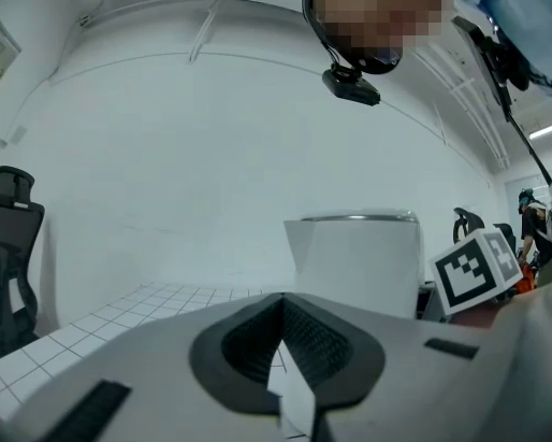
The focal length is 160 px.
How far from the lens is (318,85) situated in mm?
847

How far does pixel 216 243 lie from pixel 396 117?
1.605m

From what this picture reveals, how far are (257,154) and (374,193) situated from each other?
27.26 inches

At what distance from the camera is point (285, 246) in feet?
2.313

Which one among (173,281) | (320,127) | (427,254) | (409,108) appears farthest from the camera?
(409,108)

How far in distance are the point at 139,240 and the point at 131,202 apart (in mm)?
169

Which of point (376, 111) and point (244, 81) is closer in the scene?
point (244, 81)

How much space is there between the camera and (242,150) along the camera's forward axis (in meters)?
0.700

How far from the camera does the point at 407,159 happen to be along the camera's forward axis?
3.156 feet

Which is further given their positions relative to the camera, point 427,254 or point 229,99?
point 427,254

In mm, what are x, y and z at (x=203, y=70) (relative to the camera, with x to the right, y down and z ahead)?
(-435, -882, 687)

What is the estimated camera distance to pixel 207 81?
689mm

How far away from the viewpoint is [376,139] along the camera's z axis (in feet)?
2.959

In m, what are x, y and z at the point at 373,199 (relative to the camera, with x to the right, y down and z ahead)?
(0.559, -0.120, 0.839)

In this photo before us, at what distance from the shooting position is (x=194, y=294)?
1.817ft

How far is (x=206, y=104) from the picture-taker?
0.679 meters

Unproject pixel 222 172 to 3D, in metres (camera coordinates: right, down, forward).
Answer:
(-0.234, -0.211, 0.673)

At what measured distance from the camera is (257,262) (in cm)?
67.2

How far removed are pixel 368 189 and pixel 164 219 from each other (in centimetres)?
104.1

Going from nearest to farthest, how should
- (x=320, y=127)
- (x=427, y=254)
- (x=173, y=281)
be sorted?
(x=173, y=281), (x=320, y=127), (x=427, y=254)

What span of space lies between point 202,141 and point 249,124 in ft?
0.805

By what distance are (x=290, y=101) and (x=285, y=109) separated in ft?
0.246
